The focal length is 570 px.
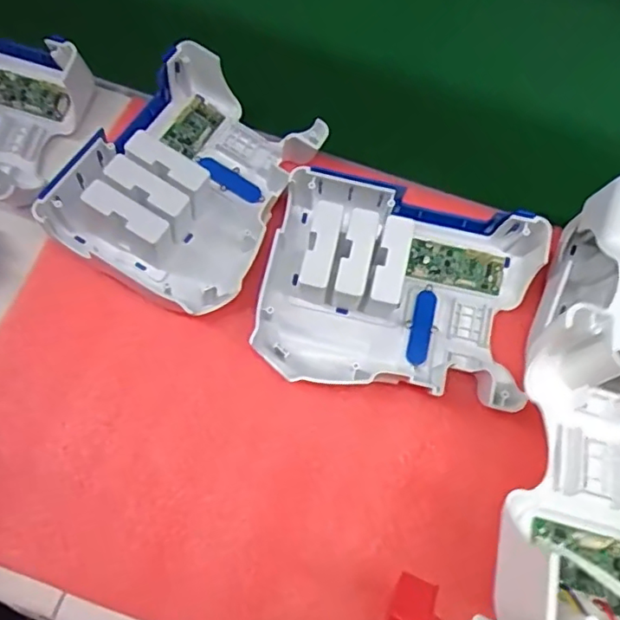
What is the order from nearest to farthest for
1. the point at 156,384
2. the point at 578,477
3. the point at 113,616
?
the point at 578,477 → the point at 113,616 → the point at 156,384

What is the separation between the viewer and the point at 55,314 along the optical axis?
42.2cm

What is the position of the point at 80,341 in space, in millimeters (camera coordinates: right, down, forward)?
(-166, 23, 412)

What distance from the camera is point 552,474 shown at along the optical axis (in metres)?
0.253

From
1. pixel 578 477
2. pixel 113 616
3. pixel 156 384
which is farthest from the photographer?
pixel 156 384

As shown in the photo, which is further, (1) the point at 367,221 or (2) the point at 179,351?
(2) the point at 179,351

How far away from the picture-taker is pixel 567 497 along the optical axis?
0.824 feet

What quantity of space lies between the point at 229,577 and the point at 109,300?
0.208 m

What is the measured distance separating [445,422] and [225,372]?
6.18 inches

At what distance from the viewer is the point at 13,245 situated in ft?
1.441

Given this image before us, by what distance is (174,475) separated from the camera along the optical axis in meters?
0.379

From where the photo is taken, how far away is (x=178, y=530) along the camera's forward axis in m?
0.366

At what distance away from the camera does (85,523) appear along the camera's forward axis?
0.369 meters

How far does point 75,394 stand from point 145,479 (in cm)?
7.9

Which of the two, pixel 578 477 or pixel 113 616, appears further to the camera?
pixel 113 616

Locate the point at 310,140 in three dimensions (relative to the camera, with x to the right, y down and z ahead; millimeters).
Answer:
(0, -130, 435)

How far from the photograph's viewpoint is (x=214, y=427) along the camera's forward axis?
39.3cm

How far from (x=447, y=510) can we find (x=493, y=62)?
53.0 cm

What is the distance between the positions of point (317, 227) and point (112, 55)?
727 millimetres

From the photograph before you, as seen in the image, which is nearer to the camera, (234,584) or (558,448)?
(558,448)

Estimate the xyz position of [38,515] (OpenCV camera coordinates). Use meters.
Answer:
(-0.176, 0.133, 0.372)

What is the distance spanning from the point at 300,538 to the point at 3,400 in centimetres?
22.5

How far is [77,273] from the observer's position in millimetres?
427
